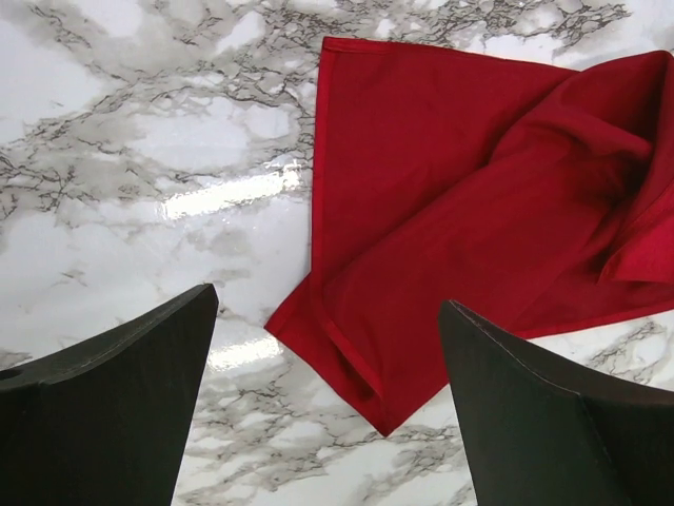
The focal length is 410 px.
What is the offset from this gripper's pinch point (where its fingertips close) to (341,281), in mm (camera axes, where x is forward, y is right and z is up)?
(136, 8, 2)

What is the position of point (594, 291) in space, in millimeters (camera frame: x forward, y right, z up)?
(339, 211, -28)

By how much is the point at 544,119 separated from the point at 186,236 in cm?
26.8

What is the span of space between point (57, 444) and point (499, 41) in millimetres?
359

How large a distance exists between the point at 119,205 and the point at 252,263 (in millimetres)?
102

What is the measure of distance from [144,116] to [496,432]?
294mm

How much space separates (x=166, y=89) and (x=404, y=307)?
228 millimetres

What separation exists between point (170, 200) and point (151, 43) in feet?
0.355

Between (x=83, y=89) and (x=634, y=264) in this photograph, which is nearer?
(x=83, y=89)

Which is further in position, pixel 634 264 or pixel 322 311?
pixel 634 264

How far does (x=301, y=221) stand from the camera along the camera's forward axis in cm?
31.0

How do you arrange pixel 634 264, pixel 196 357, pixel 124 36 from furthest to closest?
pixel 634 264, pixel 124 36, pixel 196 357

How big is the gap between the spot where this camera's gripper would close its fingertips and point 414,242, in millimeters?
161

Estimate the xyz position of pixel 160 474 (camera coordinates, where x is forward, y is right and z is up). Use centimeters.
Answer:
(10.7, -4.7, -5.7)

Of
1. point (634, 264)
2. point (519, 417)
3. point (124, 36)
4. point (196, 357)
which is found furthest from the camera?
point (634, 264)

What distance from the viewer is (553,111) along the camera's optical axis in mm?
288

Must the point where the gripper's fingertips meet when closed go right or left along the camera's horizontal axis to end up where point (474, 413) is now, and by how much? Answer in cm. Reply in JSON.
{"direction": "right", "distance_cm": 4.2}

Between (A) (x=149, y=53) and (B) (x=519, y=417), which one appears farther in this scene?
(A) (x=149, y=53)

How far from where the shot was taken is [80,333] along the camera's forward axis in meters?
0.297

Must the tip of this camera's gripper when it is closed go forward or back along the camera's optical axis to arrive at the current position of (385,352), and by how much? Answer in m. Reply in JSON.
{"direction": "forward", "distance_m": 0.149}

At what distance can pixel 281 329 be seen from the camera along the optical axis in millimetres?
315

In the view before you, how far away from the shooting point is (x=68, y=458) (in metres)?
0.071

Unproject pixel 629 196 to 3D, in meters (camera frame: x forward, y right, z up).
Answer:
(0.313, 0.222, 0.047)

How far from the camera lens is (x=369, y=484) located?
34.2cm

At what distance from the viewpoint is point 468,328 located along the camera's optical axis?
113 millimetres

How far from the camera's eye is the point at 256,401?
0.320 metres

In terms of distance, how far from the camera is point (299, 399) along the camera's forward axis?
1.066 feet
